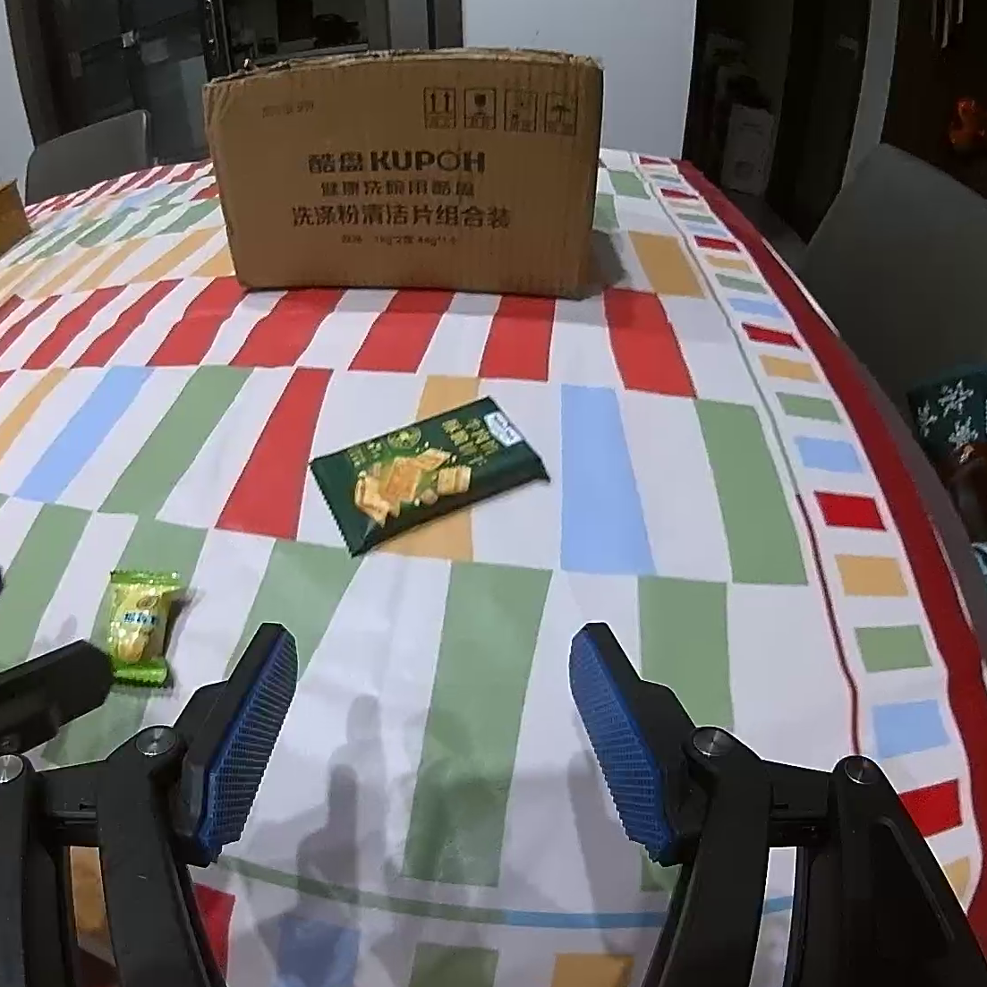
Which of the dark green snack packet at (432,467) and the cardboard box at (447,168) is at the front, depth-wise?
(a) the dark green snack packet (b) the cardboard box

a

how long the dark green snack packet at (432,467) is?
(a) 83 mm (b) 44 mm

a

